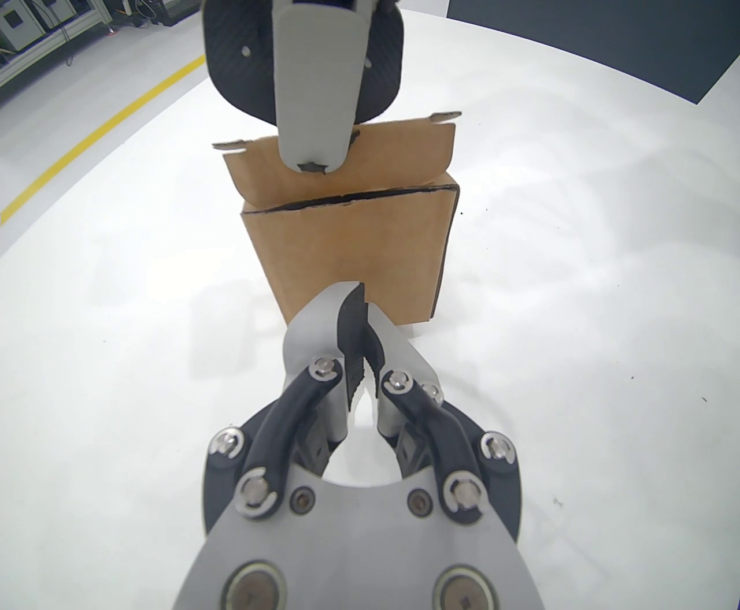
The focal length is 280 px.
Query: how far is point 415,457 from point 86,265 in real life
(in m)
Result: That's roughly 0.287 m.
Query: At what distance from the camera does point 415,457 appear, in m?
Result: Estimated at 0.074 m.
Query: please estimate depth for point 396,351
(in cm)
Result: That's 9.9 cm.
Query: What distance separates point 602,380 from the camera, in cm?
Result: Around 16.4 cm.
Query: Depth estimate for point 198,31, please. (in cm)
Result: 176.1 cm or so.
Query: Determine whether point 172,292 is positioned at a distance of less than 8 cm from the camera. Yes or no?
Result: No.
